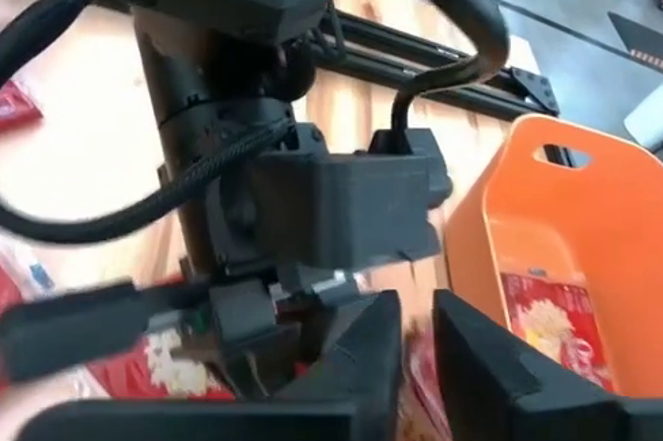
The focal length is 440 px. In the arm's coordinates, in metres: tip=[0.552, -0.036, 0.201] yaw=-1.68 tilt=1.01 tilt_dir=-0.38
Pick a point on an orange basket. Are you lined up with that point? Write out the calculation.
Orange basket: at (594, 221)
Spot straight below the gripper: (263, 433)
Error right in the picture ≈ 0.276 m
Error up in the picture ≈ 0.197 m
Picture right, in the arm's axes = (cos(yaw), sin(yaw)) = (cos(-1.68), sin(-1.68)) = (-0.109, -0.994)
Picture up, in the arm's axes = (-sin(yaw), cos(yaw)) = (0.994, -0.109)
Move = error right × picture right + error up × picture up = 0.276 × (-0.109, -0.994) + 0.197 × (0.994, -0.109) = (0.166, -0.296) m
Goal = tip + move = (0.552, -0.036) + (0.166, -0.296) = (0.718, -0.332) m
Length of the move = √(0.166² + (-0.296)²) = 0.339 m
Lined up (within 0.02 m)? 0.339 ≥ 0.02, so no
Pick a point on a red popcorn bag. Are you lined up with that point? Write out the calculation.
Red popcorn bag: at (11, 111)
Spot straight below the gripper: (263, 433)
Error right in the picture ≈ -0.193 m
Error up in the picture ≈ 0.174 m
Picture right, in the arm's axes = (cos(yaw), sin(yaw)) = (cos(-1.68), sin(-1.68)) = (-0.109, -0.994)
Picture up, in the arm's axes = (-sin(yaw), cos(yaw)) = (0.994, -0.109)
Move = error right × picture right + error up × picture up = -0.193 × (-0.109, -0.994) + 0.174 × (0.994, -0.109) = (0.194, 0.173) m
Goal = tip + move = (0.552, -0.036) + (0.194, 0.173) = (0.746, 0.137) m
Length of the move = √(0.194² + 0.173²) = 0.260 m
Lined up (within 0.02 m)? 0.260 ≥ 0.02, so no
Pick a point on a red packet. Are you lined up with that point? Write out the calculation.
Red packet: at (549, 308)
Spot straight below the gripper: (263, 433)
Error right in the picture ≈ 0.235 m
Error up in the picture ≈ 0.116 m
Picture right, in the arm's axes = (cos(yaw), sin(yaw)) = (cos(-1.68), sin(-1.68)) = (-0.109, -0.994)
Picture up, in the arm's axes = (-sin(yaw), cos(yaw)) = (0.994, -0.109)
Move = error right × picture right + error up × picture up = 0.235 × (-0.109, -0.994) + 0.116 × (0.994, -0.109) = (0.090, -0.246) m
Goal = tip + move = (0.552, -0.036) + (0.090, -0.246) = (0.642, -0.282) m
Length of the move = √(0.090² + (-0.246)²) = 0.262 m
Lined up (within 0.02 m)? 0.262 ≥ 0.02, so no
